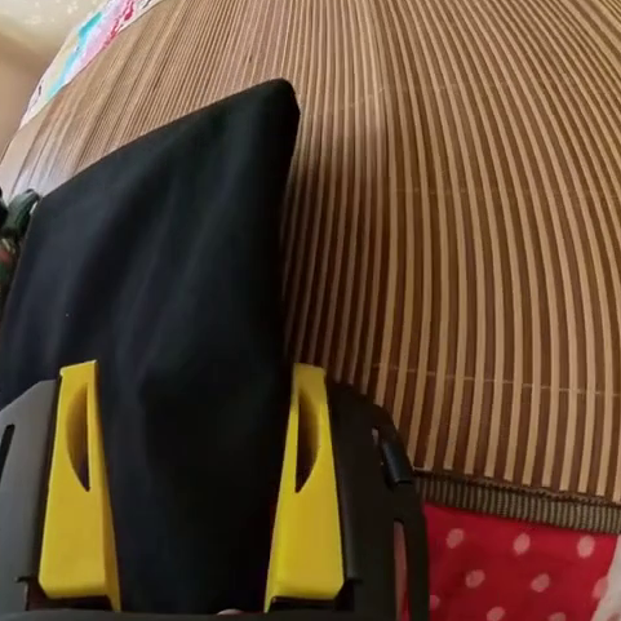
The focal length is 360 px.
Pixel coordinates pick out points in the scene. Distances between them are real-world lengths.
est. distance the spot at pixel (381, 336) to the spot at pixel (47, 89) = 1705 millimeters
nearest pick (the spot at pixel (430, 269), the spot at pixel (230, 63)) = The spot at pixel (430, 269)
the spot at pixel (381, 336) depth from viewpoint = 224 millimeters
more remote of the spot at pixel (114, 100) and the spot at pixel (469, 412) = The spot at pixel (114, 100)
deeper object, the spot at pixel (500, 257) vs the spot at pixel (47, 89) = The spot at pixel (47, 89)
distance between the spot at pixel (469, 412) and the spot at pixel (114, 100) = 760 millimeters
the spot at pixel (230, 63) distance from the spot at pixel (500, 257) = 426 millimeters
